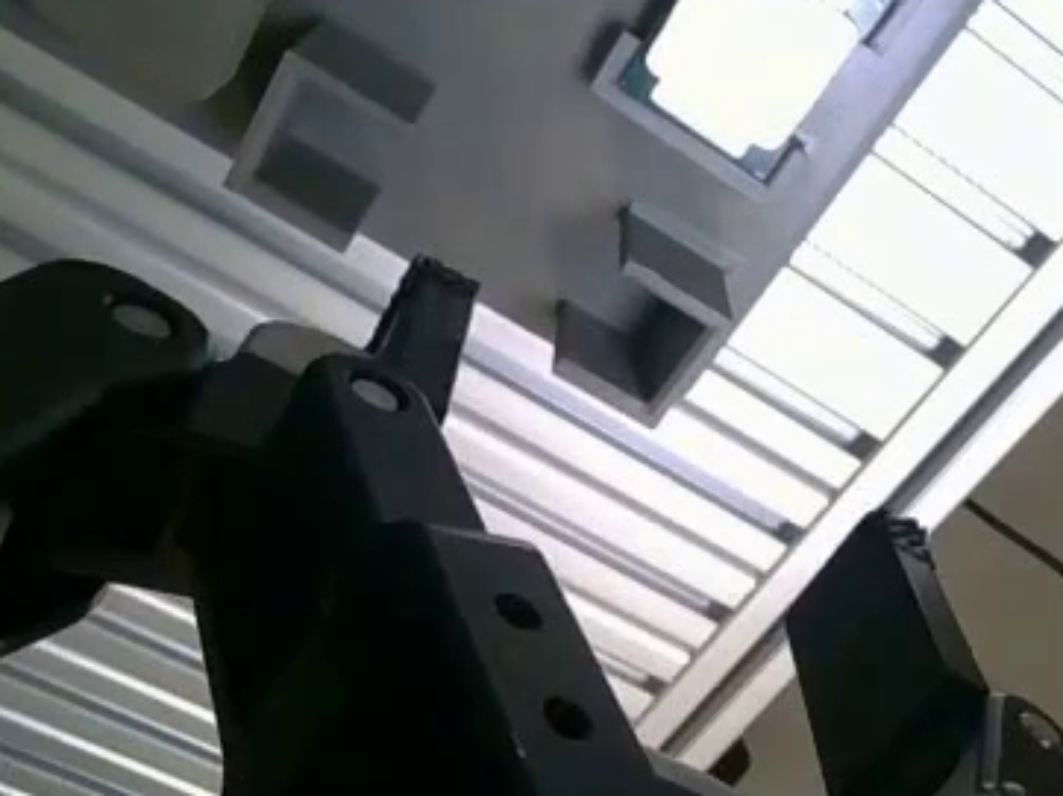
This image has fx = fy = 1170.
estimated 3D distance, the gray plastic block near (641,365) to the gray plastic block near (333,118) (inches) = 4
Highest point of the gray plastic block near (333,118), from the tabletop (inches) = 2
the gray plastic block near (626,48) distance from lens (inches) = 11
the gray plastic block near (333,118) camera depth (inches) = 12
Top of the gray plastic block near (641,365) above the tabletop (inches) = 2
